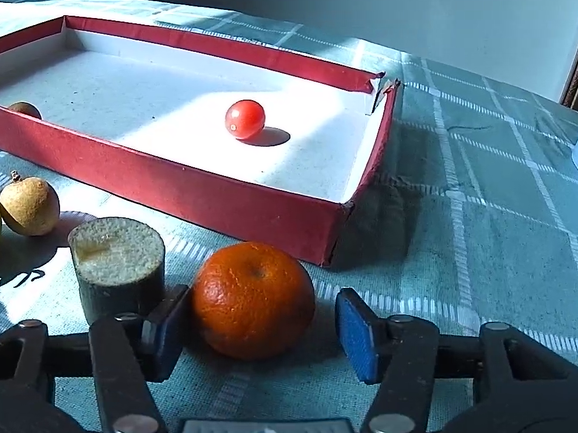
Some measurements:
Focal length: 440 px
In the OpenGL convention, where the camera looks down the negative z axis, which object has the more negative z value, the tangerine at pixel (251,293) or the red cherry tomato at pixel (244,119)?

the red cherry tomato

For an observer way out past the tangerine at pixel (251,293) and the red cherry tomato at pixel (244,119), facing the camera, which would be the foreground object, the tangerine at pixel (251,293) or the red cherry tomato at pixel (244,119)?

the red cherry tomato

